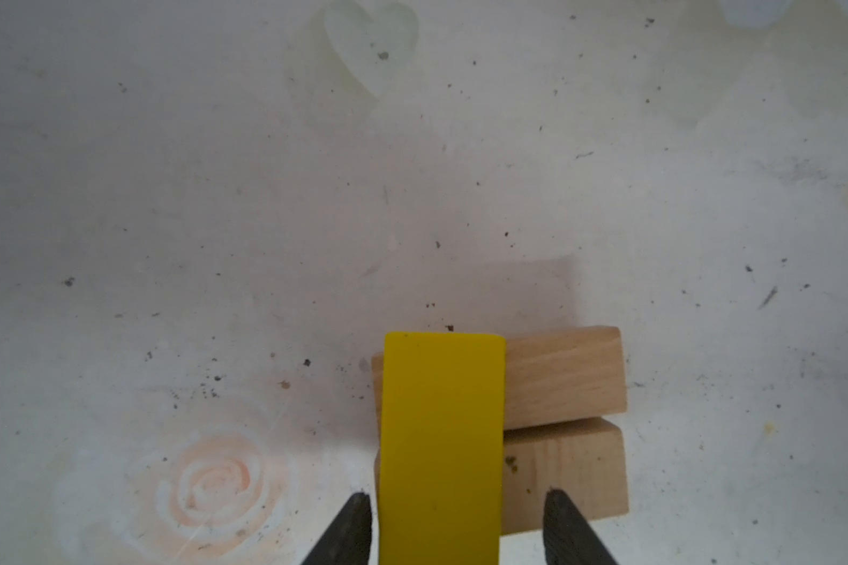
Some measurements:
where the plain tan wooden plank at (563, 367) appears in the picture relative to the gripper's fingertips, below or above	Above
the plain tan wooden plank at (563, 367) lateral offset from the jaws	Right 3.2 cm
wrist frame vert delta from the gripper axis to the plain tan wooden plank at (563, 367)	Up 2.5 cm
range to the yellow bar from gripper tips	2.1 cm
